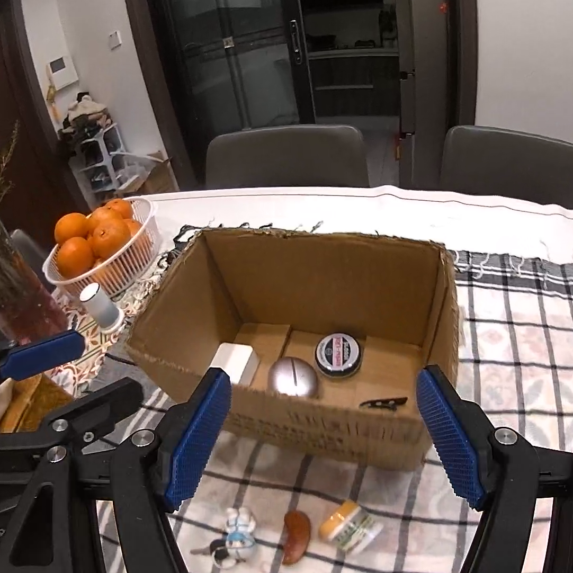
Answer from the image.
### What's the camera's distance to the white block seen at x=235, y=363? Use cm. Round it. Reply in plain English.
From the viewpoint of this photo, the white block seen at x=235, y=363 is 33 cm away.

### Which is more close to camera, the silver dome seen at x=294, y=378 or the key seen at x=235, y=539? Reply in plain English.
Between the silver dome seen at x=294, y=378 and the key seen at x=235, y=539, the one that comes first in depth is the key.

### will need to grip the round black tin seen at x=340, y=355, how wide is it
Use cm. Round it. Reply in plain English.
The round black tin seen at x=340, y=355 is approximately 5 cm in width.

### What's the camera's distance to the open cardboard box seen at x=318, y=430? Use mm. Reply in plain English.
The camera sees the open cardboard box seen at x=318, y=430 at a depth of 205 mm.

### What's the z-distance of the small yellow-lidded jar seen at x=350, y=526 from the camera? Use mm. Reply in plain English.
Looking through the camera, the small yellow-lidded jar seen at x=350, y=526 is about 202 mm away.

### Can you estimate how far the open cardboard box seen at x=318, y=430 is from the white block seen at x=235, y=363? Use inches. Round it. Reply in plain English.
Going straight from the white block seen at x=235, y=363 to the open cardboard box seen at x=318, y=430 covers 6 in.

